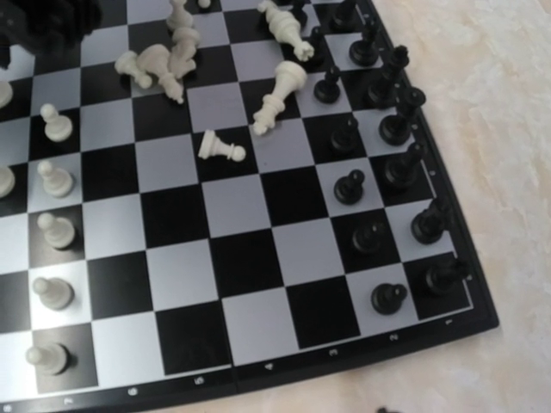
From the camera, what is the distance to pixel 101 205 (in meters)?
0.223

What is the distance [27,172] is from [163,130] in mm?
81

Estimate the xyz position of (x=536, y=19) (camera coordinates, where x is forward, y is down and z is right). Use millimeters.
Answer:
(338, -167, 236)

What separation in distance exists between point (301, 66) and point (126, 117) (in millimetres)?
112

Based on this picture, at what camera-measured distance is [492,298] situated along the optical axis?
9.33 inches

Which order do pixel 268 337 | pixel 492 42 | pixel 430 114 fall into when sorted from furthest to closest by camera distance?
pixel 492 42 > pixel 430 114 > pixel 268 337

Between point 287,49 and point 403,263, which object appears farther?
point 287,49

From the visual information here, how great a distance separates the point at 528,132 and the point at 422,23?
0.380 feet

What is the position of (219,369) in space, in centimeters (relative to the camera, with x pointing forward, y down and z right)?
(19.7, 7.6, -2.4)

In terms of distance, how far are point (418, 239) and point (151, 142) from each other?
0.156 meters

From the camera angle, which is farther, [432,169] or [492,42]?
[492,42]

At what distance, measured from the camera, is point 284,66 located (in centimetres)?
24.4

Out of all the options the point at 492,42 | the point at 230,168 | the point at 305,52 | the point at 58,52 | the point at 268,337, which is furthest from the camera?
the point at 492,42

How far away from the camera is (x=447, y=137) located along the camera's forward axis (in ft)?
0.911

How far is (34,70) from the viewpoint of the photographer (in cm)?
25.4

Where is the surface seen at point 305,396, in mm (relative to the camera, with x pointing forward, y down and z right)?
(210, 95, 17)

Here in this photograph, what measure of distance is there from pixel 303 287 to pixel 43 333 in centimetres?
13.1

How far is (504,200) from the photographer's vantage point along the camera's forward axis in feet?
0.862

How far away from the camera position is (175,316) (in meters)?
0.205

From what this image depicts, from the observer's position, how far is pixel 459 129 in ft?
0.922

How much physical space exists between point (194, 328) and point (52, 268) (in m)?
0.079

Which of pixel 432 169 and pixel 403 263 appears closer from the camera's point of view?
pixel 403 263

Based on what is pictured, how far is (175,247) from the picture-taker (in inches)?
8.58
